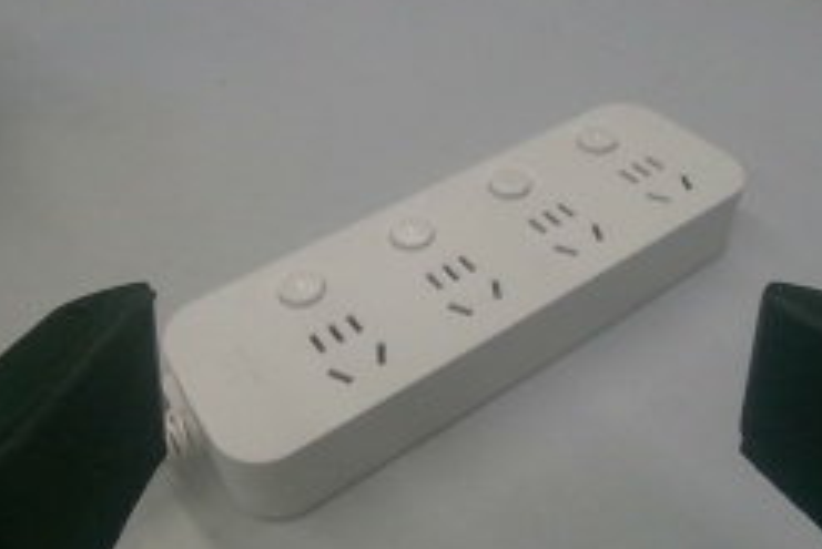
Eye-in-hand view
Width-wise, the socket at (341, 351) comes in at three inches.
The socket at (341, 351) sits eight inches from the camera.
